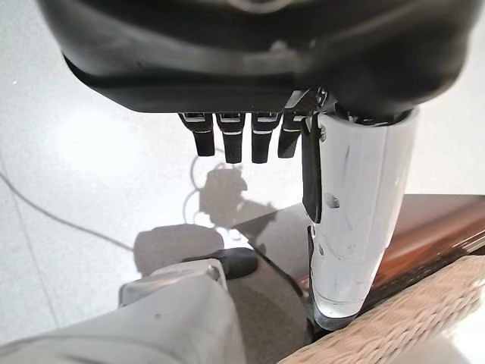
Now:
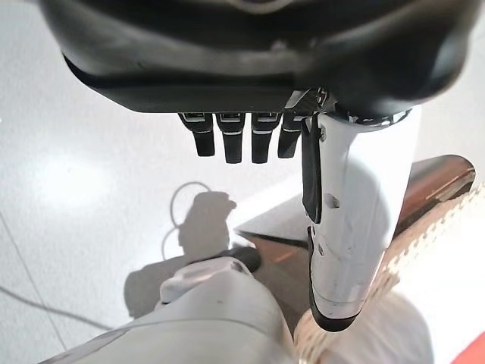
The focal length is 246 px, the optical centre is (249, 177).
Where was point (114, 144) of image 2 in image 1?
[125, 121]
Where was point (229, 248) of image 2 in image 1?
[226, 247]
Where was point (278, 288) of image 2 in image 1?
[272, 294]
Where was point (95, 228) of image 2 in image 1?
[97, 205]
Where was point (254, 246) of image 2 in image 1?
[252, 248]
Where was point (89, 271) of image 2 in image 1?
[86, 247]
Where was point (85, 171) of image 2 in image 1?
[93, 145]
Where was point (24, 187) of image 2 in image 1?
[32, 154]
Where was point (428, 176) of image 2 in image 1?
[460, 219]
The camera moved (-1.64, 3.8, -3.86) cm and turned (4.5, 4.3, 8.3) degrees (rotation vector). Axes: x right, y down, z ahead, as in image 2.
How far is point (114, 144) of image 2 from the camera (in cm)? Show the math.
Same point in image 1: (125, 121)
Lens distortion: small
Without the rotation = (125, 121) rotated by (-4.5, -4.3, -8.3) degrees = (97, 159)
Shift in x = 97 - 114 = -17 px
Pixels from centre = 97 - 249 = -152 px
Depth = (focal length * move right - pixels from centre * move ahead) / shift = (246 * (-1.64) - (-152) * (-3.86)) / (-17) = (-403.44 - 586.72) / (-17) = -990.16 / (-17) = 58.2 cm
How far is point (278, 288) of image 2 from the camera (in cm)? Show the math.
Same point in image 1: (272, 294)
Lens distortion: small
Without the rotation = (272, 294) rotated by (-4.5, -4.3, -8.3) degrees = (273, 314)
Shift in y = 314 - 288 = 26 px
Pixels from centre = 314 - 177 = 137 px
Depth = (focal length * move down - pixels from centre * move ahead) / shift = (246 * 3.8 - 137 * (-3.86)) / 26 = (934.8 - (-528.82)) / 26 = 1463.62 / 26 = 56.3 cm
